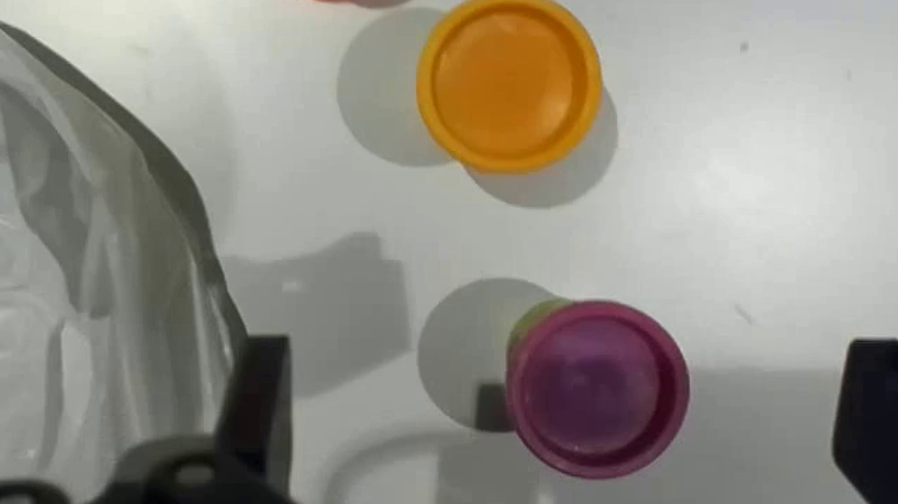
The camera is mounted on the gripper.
A hand reaching in from which edge of the photo is more likely to knock the purple-lidded tub @ (599, 390), right or left?
Right.
Placing a thin print of this photo face up on a lightbox and looking down, which side would the purple-lidded tub @ (599, 390) appear on: right or left?
Right.
